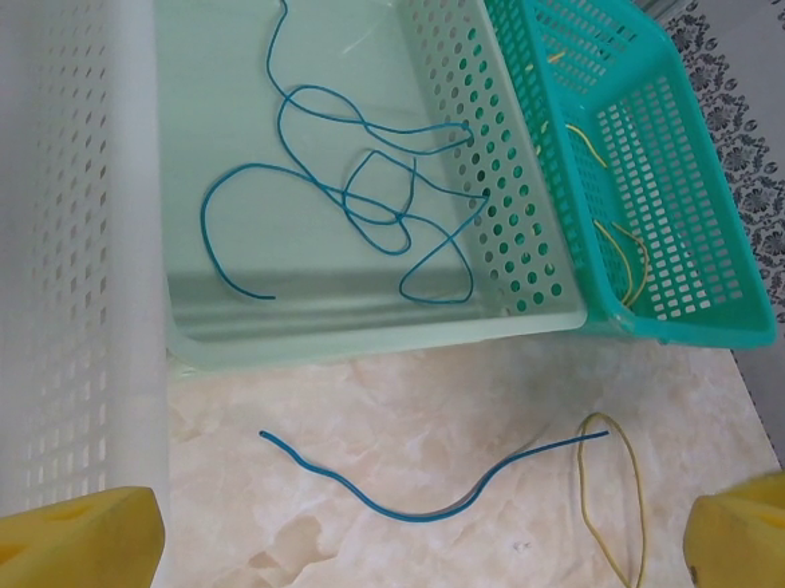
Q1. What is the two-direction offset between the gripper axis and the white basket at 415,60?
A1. left by 0.7 cm; up by 7.9 cm

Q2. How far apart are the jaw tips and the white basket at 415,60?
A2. 43.0 cm

